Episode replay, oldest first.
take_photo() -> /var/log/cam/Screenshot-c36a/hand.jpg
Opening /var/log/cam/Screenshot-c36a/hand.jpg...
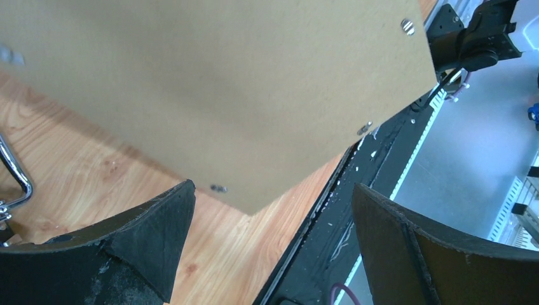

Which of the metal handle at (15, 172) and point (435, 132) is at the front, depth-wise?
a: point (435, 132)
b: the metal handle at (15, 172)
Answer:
b
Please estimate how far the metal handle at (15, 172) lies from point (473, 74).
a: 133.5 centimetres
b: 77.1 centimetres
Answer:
b
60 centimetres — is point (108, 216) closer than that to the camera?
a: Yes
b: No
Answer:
a
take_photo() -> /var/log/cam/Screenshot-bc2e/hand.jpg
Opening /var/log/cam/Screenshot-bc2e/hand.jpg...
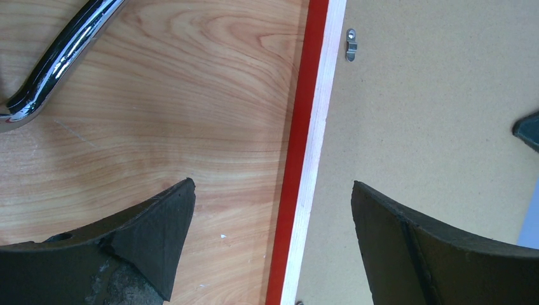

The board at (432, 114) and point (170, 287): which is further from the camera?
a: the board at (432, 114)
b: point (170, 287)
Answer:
a
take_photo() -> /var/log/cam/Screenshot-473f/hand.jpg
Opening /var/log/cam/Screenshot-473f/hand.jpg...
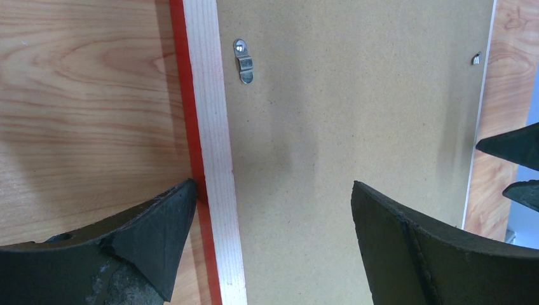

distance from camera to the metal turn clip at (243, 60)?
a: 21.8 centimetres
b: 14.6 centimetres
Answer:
b
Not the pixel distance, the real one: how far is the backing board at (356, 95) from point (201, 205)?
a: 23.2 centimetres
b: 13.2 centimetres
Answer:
b
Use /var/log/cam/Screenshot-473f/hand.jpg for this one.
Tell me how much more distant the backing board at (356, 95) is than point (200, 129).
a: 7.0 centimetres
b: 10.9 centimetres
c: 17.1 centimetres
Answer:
a
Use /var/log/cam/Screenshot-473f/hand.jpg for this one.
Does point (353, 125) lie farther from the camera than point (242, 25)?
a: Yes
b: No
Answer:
a
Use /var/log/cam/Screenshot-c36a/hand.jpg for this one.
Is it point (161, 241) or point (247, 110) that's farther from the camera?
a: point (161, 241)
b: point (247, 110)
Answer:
b
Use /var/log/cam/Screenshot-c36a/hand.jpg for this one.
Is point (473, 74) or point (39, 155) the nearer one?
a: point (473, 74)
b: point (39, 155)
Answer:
b
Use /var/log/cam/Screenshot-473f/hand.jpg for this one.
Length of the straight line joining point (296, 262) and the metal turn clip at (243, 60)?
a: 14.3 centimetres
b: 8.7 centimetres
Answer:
a
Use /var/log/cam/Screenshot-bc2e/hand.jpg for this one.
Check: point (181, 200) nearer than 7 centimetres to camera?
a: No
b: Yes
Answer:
a
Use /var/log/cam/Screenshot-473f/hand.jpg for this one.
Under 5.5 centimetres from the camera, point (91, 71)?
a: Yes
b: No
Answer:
b
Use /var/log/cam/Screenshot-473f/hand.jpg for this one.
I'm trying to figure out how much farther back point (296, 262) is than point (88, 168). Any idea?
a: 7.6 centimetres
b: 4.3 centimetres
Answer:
a
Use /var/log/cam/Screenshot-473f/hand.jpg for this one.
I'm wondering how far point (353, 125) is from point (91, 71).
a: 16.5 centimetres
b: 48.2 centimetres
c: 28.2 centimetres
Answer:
a
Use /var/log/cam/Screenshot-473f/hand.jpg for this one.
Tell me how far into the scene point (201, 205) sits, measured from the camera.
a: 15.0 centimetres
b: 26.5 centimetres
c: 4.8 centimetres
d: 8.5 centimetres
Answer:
a
